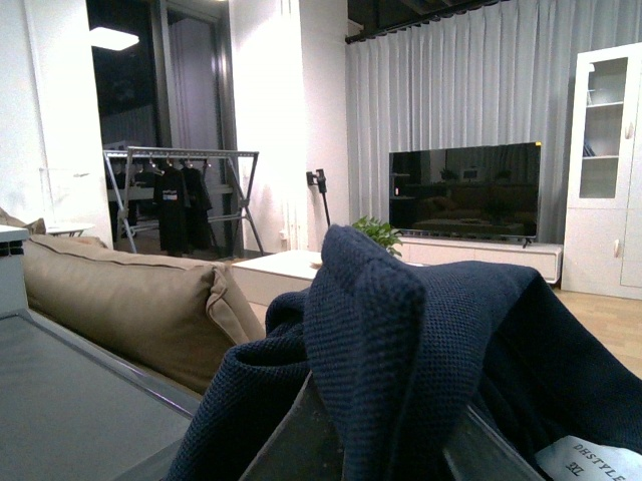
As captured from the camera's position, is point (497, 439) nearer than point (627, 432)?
Yes

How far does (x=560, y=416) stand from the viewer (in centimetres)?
13.3

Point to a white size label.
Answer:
[593, 461]

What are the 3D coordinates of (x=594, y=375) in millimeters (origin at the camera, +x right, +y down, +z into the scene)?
(92, 43, 133)

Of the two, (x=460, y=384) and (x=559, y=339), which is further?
(x=559, y=339)

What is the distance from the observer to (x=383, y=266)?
0.210 feet

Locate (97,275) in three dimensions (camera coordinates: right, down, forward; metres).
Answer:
(-0.434, 0.055, 0.774)

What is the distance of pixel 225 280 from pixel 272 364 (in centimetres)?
52.4

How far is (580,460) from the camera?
0.397 feet

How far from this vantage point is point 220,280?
597 millimetres

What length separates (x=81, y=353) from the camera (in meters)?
0.456

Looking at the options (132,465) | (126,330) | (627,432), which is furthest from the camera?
(126,330)

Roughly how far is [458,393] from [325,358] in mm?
23

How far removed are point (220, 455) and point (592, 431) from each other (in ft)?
0.395

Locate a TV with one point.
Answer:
[467,190]

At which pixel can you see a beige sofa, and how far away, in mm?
(129, 311), 660 mm

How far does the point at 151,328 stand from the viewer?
625 millimetres

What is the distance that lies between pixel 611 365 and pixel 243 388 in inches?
4.93

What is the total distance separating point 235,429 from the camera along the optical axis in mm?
84

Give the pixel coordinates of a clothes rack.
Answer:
[201, 154]

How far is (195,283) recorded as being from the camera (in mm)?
608
